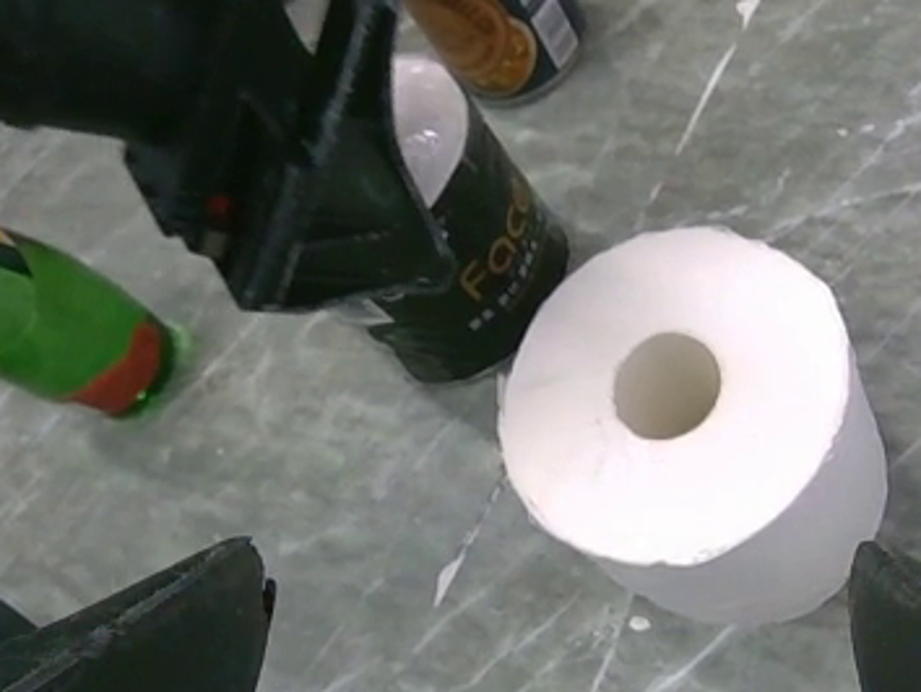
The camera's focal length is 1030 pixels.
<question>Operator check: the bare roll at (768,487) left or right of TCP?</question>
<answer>Right</answer>
